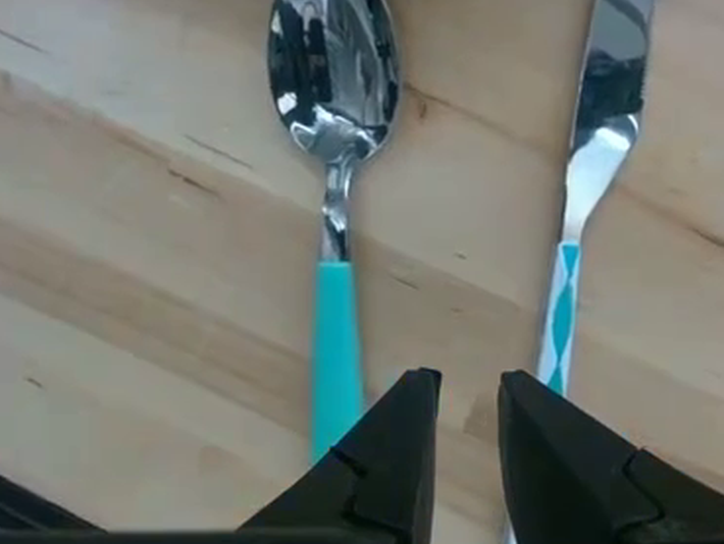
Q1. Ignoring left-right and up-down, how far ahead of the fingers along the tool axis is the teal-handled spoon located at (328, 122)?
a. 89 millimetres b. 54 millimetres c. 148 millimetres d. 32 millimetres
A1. a

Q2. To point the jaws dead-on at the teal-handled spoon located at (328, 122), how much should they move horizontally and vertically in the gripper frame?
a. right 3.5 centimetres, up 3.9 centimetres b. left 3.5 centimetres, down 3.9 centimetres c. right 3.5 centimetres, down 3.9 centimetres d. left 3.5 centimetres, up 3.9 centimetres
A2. d

